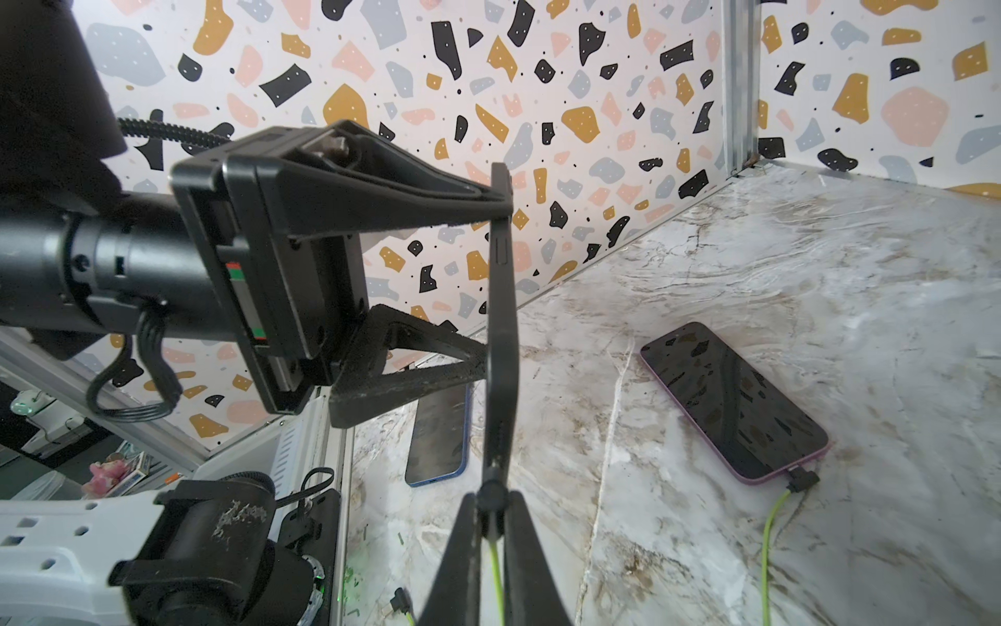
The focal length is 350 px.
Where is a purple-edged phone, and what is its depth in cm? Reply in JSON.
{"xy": [766, 437], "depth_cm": 26.7}
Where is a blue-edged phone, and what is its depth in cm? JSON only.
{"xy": [439, 442], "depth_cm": 39.3}
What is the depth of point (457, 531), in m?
0.078
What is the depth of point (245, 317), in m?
0.125
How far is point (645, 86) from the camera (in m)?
0.514
